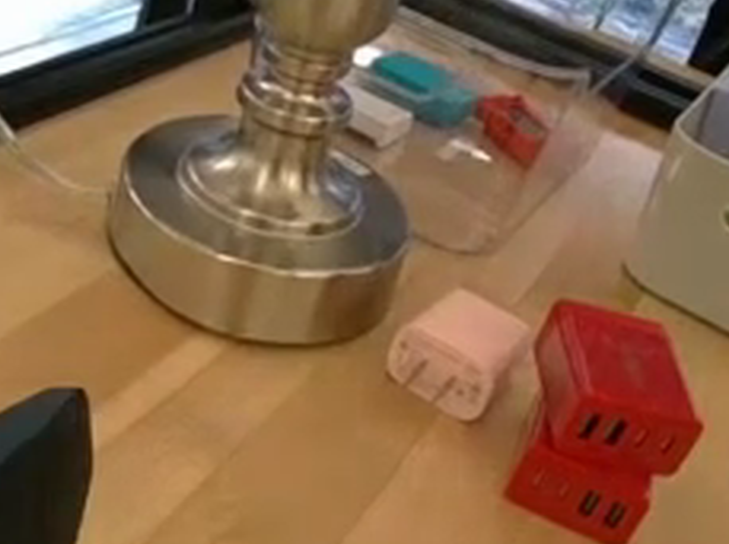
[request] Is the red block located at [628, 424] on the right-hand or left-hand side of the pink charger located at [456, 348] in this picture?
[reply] Right.
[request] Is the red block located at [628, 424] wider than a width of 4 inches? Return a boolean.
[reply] False
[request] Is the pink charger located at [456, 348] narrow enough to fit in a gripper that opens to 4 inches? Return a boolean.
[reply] True
